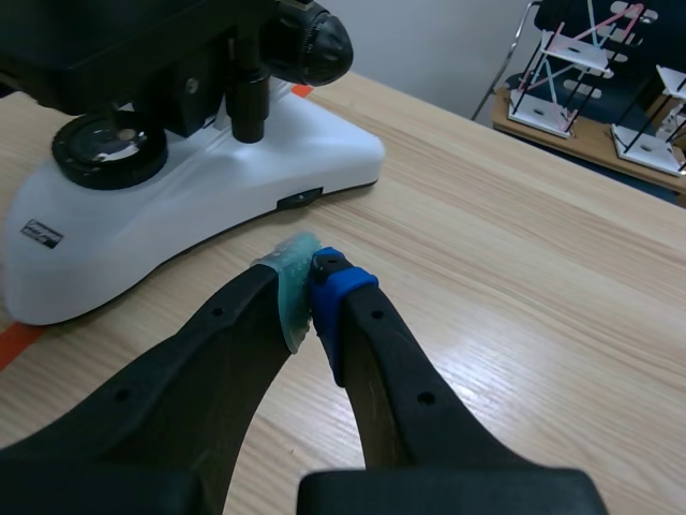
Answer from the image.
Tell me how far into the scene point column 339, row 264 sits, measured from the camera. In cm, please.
That's 11.3 centimeters.
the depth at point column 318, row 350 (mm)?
It's 287 millimeters away.
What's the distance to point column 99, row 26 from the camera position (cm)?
14.9 centimeters or so.
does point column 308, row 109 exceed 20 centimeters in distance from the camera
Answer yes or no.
yes
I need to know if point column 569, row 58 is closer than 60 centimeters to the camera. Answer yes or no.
no
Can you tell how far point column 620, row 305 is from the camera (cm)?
About 35.7 centimeters from the camera.
